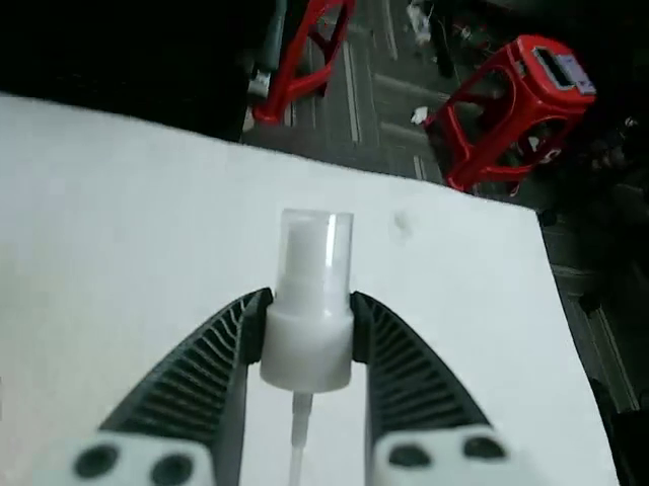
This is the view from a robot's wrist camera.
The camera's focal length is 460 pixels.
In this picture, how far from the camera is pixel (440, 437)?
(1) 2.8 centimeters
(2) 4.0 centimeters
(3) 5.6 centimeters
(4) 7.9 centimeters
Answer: (4) 7.9 centimeters
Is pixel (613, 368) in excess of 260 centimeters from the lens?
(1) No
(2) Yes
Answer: (1) No
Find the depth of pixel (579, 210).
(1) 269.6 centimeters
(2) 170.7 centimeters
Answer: (2) 170.7 centimeters
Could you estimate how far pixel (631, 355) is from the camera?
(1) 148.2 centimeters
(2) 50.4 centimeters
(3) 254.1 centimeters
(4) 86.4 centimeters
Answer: (1) 148.2 centimeters
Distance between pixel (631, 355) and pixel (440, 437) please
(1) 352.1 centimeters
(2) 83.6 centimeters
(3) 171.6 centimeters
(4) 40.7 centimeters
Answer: (3) 171.6 centimeters
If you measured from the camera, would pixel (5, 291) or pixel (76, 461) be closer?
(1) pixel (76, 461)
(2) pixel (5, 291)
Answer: (1) pixel (76, 461)
